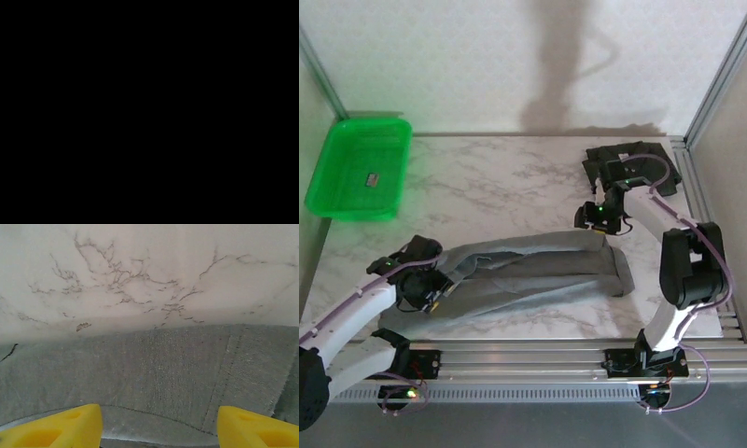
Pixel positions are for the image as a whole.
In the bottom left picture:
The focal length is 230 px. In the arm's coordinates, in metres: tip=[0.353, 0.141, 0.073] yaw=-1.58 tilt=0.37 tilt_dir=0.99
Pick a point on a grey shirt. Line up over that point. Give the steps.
Grey shirt: at (164, 374)
Spot straight below the gripper: (183, 372)
Gap right in the image ≈ -0.012 m
Gap up in the image ≈ -0.002 m
Image right, in the arm's axes = (cos(yaw), sin(yaw)) = (cos(-1.58), sin(-1.58)) = (-0.009, -1.000)
Image up, in the arm's axes = (-sin(yaw), cos(yaw)) = (1.000, -0.009)
Move = gap right * image right + gap up * image up = -0.012 * (-0.009, -1.000) + (-0.002) * (1.000, -0.009) = (-0.002, 0.012) m
New position = tip + move = (0.353, 0.141) + (-0.002, 0.012) = (0.351, 0.153) m
Distance to move = sqrt((-0.002)^2 + 0.012^2) = 0.012 m
Lined up to begin with (within 0.02 m)? 0.012 < 0.02, so yes
